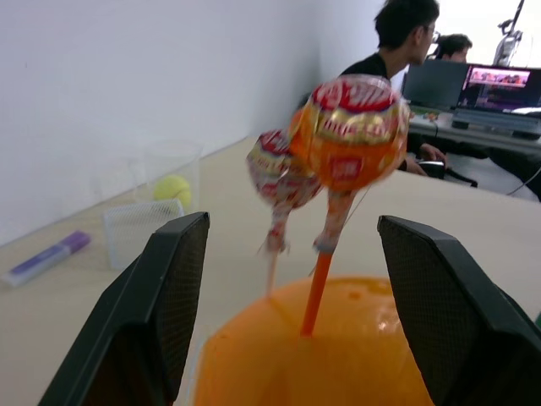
Question: How far off is the spot at [441, 234] from whoever took this picture, in cm? No need to be exact. Reply in plain English.
Answer: That's 8 cm.

Question: Tell me the distance between the camera and the spot at [421, 363]. Use cm. No need to be exact. Reply in plain English.
Answer: I'd estimate 8 cm.

Question: Estimate the distance between the camera and the spot at [124, 289]. Use cm. No need to be exact. Reply in plain English.
Answer: Depth: 6 cm.

Question: Does the camera see the spot at [191, 282] from a shorter distance than the spot at [515, 315]?
Answer: no

Question: What distance separates the spot at [124, 289] from the spot at [421, 363], in cm? No need to be exact. Reply in plain English.
Answer: Estimated: 7 cm.

Question: distance from camera to the spot at [33, 236], in cm? No need to be exact. Reply in plain English.
Answer: It's 48 cm away.

Question: So how far away from us is the spot at [34, 255] in this picture, in cm? No need to be exact. Reply in plain English.
Answer: It's roughly 44 cm from the lens.

